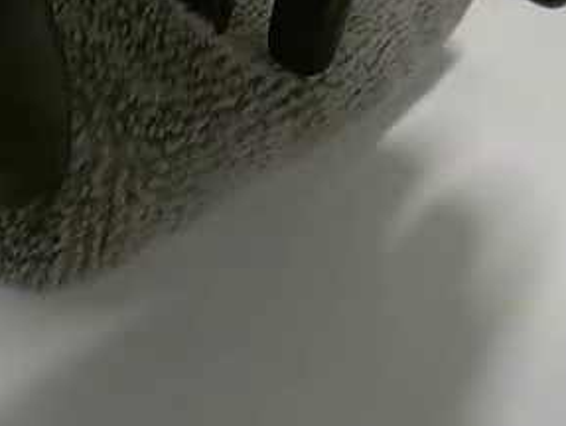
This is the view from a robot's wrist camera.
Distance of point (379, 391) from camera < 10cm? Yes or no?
no
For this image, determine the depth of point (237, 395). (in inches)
roughly 8.1in
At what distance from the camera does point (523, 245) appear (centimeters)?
roughly 28.8cm
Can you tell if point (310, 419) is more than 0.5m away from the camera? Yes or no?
no
